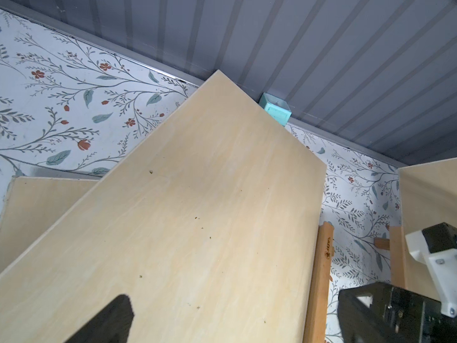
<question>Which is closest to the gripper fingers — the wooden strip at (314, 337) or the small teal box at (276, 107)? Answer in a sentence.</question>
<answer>The wooden strip is nearest.</answer>
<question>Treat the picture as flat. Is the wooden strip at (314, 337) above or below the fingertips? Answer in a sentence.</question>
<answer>In the picture, the wooden strip at (314, 337) is below the fingertips.</answer>
